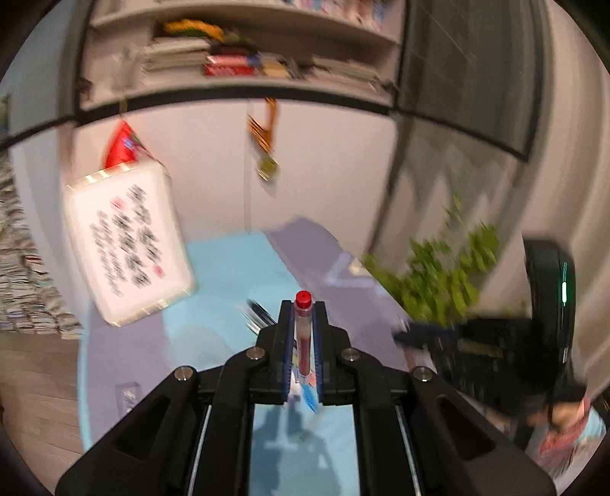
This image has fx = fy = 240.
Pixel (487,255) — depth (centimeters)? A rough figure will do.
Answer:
57 centimeters or so.
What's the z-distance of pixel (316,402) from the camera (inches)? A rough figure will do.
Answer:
It's about 10 inches away.
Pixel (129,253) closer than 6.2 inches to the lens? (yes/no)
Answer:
No.
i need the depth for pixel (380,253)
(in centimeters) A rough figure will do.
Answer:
It's roughly 111 centimeters from the lens.
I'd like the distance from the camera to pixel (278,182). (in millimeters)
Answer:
Around 707 millimeters.
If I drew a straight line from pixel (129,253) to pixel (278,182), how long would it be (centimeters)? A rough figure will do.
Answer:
50 centimeters
